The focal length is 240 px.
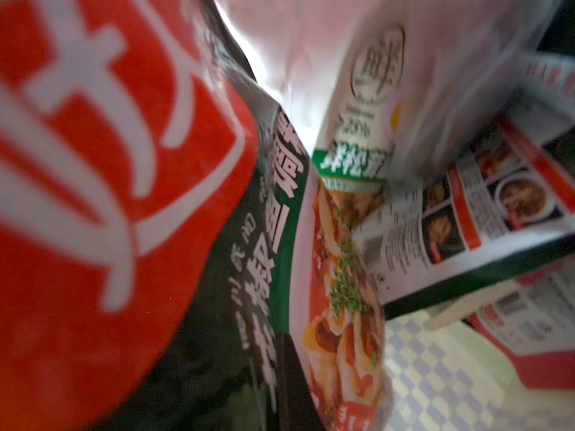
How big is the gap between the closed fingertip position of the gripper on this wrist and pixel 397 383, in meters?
0.183

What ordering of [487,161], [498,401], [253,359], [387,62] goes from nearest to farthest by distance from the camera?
[253,359] → [387,62] → [487,161] → [498,401]

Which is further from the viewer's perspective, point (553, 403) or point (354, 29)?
point (553, 403)

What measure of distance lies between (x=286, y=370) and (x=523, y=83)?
24.3 cm

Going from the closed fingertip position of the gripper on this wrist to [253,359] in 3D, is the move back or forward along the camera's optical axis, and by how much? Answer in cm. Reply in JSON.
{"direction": "back", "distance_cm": 2.7}

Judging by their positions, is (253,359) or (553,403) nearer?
(253,359)

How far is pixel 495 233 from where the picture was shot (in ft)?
0.500

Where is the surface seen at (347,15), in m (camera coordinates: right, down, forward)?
(0.030, -0.096, 0.125)

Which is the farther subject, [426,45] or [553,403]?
[553,403]

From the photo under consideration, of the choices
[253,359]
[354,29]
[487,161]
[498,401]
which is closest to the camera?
[253,359]

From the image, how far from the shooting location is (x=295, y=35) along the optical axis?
0.403 feet

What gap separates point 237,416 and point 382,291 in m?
0.156

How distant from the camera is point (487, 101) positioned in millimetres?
189

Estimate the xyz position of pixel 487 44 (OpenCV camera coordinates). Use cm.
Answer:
(13.1, -10.6, 16.6)

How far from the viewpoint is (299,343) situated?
0.317 ft

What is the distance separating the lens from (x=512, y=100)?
193 millimetres

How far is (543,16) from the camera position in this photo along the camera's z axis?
0.537 feet

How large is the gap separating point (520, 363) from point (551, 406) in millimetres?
26

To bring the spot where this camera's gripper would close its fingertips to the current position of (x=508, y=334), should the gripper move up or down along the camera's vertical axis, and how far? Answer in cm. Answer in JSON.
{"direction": "down", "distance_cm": 3.5}

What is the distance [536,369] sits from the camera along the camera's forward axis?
0.192 metres

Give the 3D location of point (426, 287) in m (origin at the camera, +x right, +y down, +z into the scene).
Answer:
(0.092, 0.045, 0.169)

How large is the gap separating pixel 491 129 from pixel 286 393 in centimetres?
23.2

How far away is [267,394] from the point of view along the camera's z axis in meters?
0.065

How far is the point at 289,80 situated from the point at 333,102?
38 millimetres

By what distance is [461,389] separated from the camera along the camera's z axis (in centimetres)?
22.6

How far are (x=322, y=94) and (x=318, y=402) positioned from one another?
0.504ft

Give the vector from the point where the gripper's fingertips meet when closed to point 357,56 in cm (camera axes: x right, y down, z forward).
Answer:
(4.7, -13.8, 5.0)
